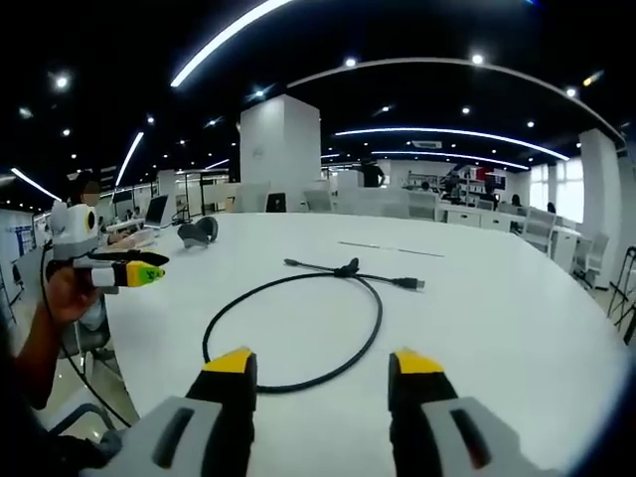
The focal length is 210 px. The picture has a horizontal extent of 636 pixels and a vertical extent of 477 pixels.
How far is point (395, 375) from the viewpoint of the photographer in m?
0.08

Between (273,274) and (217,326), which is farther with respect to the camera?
(273,274)

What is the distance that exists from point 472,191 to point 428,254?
516.9cm

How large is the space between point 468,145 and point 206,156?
7.84m

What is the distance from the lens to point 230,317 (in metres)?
0.25

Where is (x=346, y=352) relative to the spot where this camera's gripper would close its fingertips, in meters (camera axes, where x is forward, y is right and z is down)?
(0.065, 0.015, 0.044)

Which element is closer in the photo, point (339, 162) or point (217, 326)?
point (217, 326)

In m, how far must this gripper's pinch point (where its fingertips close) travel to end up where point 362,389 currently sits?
0.07

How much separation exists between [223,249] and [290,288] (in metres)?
0.35

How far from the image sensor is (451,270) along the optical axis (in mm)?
371

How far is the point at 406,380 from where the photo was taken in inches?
2.77

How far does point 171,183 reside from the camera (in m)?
5.12

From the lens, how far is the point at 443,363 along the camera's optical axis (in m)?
0.16

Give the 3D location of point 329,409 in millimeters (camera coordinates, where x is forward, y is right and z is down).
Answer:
(128, 7, 120)

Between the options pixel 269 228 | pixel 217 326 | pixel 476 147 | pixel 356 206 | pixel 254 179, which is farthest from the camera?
pixel 476 147

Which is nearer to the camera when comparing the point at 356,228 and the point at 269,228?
the point at 356,228

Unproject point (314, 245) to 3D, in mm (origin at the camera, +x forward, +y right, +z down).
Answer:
(588, -15, -20)

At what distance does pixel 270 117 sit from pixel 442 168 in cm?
505.0

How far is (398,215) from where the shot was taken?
1192 mm

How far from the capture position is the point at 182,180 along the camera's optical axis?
5.36 meters

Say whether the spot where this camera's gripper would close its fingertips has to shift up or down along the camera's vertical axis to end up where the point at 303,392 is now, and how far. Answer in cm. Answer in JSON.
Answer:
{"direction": "down", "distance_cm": 6.0}

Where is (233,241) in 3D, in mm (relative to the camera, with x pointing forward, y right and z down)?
(673, -297, -39)

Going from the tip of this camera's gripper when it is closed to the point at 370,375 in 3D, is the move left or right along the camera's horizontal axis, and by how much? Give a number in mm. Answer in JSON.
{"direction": "right", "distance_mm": 34}

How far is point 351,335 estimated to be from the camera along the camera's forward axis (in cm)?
21.8

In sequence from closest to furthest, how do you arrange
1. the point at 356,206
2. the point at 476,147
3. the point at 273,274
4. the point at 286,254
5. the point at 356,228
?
the point at 273,274
the point at 286,254
the point at 356,228
the point at 356,206
the point at 476,147

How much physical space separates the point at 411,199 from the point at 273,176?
198.8 centimetres

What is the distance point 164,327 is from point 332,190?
2.80 m
